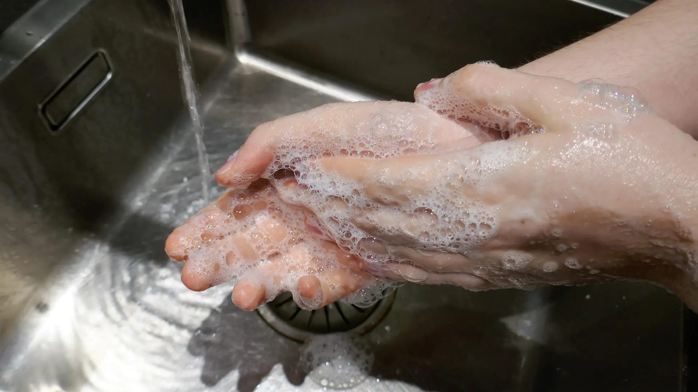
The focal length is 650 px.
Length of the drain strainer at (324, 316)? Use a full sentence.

Taking its longest dimension, the drain strainer at (324, 316) measures about 8.0 centimeters.

